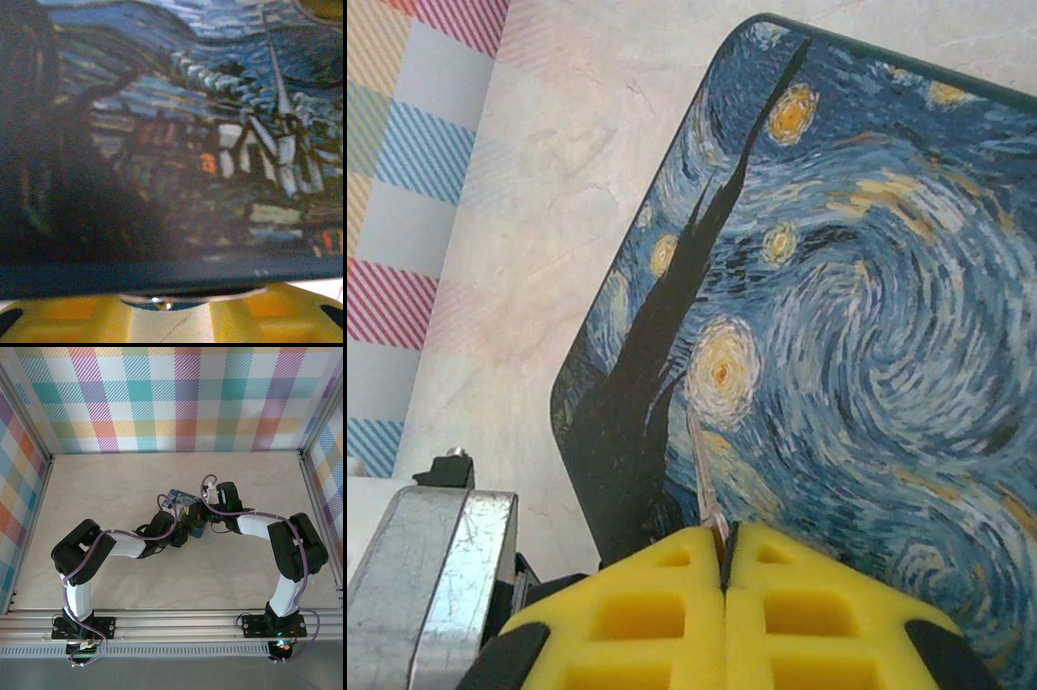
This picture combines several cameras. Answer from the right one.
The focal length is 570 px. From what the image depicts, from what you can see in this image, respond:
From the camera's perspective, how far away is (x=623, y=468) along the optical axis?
0.14 meters

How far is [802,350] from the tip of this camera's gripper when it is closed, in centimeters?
3.9

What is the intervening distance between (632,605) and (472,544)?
0.182ft

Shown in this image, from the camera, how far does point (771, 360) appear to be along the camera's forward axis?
0.357ft

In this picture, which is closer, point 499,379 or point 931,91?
point 931,91

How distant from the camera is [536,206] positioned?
430mm

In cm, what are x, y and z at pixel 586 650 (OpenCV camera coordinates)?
(-1.1, 3.2, 6.0)

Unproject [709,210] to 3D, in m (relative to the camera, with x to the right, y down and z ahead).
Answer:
(0.004, -0.032, 0.133)

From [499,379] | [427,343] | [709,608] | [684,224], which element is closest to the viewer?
[709,608]

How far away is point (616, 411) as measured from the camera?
150 mm

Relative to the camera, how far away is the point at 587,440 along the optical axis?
6.25 inches

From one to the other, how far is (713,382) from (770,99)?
63 mm

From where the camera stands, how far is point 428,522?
115 mm

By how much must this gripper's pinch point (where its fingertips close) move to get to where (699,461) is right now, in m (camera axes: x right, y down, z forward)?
(-0.004, -0.011, 0.026)

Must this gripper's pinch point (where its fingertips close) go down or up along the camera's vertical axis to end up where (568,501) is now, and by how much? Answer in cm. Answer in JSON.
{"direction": "down", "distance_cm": 5.1}

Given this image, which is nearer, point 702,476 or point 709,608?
point 709,608

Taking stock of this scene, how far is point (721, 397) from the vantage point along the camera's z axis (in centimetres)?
11.8

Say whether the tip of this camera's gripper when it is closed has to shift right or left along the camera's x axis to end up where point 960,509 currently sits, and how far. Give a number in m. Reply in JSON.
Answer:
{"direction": "right", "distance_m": 0.031}

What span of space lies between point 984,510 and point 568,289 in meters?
0.31

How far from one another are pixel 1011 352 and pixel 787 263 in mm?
47

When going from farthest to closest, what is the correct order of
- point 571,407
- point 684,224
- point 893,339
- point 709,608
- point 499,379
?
point 499,379 > point 571,407 > point 684,224 > point 893,339 > point 709,608

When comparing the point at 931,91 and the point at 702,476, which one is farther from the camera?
the point at 702,476

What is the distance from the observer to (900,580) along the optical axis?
81 millimetres

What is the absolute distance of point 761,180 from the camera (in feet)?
0.39

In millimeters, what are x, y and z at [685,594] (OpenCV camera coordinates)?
(-1, 31, 70)

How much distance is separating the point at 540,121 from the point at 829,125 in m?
0.40
